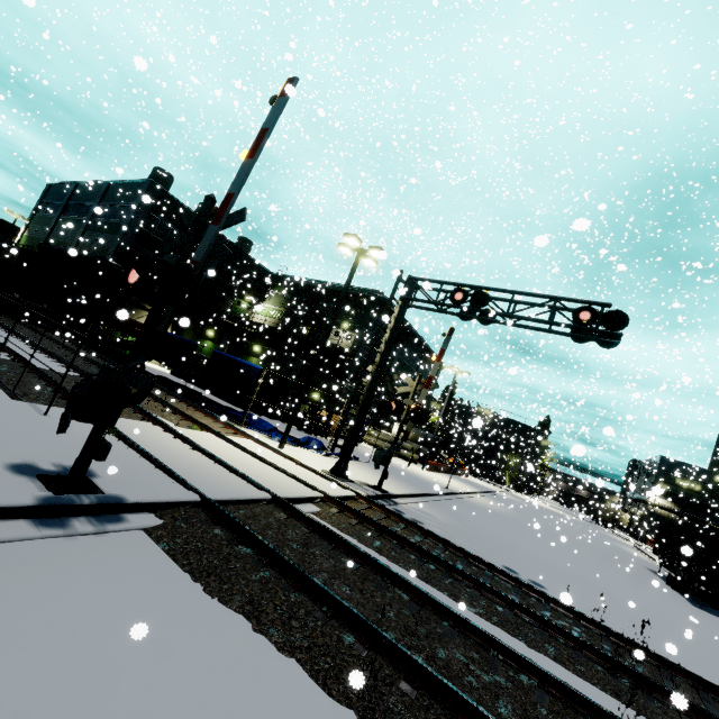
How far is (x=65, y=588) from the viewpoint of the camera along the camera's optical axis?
386 cm

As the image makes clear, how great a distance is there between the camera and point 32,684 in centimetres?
281

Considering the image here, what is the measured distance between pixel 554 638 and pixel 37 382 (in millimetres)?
14964

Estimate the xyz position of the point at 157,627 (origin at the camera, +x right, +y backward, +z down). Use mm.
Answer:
(-2148, -3830, 2855)

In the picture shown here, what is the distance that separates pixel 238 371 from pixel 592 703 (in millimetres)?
17402

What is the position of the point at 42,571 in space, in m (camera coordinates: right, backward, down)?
(-3.51, -3.98, 2.34)

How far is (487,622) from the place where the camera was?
7074mm

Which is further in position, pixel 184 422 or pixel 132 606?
pixel 184 422

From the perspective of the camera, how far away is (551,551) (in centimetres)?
1820

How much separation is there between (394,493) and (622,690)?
962cm

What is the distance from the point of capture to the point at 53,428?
759 centimetres

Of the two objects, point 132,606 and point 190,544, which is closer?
point 132,606

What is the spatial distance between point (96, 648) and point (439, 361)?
13617 mm

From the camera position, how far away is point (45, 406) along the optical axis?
8883 mm

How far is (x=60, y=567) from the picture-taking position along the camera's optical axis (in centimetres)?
412

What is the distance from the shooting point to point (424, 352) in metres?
49.7

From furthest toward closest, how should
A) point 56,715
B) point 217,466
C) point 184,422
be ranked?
point 184,422
point 217,466
point 56,715

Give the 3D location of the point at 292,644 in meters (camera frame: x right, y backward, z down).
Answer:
(-0.80, -4.31, 3.42)

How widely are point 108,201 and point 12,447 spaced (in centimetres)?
3784

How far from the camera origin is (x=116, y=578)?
4324mm

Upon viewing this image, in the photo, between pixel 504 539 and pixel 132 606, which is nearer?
pixel 132 606

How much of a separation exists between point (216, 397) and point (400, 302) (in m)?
18.4

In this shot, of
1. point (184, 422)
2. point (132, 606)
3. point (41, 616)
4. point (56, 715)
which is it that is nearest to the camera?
point (56, 715)
